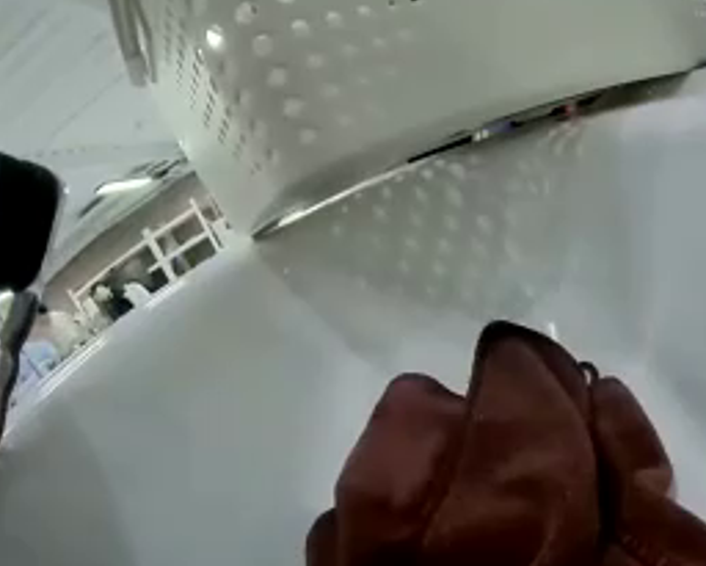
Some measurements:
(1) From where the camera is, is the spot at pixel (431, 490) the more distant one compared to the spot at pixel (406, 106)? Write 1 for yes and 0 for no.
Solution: 0
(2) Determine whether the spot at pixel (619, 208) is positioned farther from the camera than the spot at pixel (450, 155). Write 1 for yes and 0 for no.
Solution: 0
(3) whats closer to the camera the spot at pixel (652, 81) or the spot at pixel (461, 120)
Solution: the spot at pixel (461, 120)
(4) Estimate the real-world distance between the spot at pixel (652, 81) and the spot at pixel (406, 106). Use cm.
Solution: 19.8 centimetres
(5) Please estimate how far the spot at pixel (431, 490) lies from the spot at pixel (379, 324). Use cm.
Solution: 19.5 centimetres
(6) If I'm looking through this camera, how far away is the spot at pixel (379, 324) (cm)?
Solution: 30.5 centimetres
